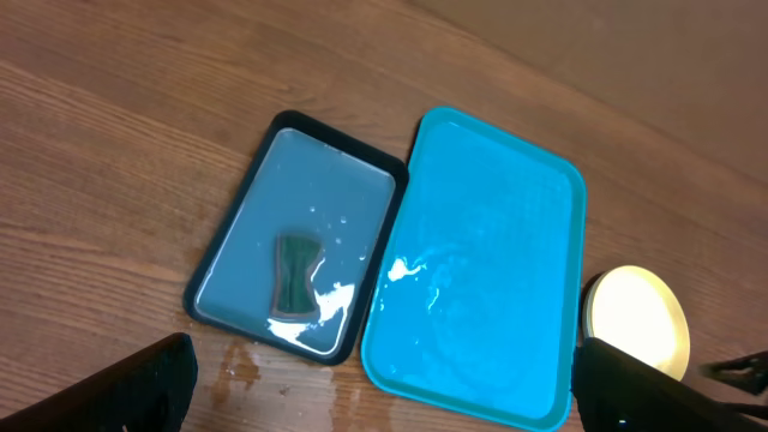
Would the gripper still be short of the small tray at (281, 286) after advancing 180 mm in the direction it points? yep
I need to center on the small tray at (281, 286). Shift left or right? Should be left.
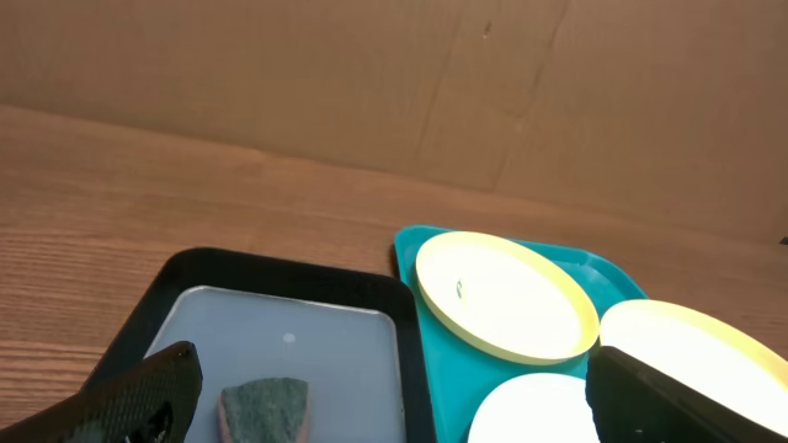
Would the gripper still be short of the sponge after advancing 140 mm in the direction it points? nope
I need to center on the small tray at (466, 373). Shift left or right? Should be right.
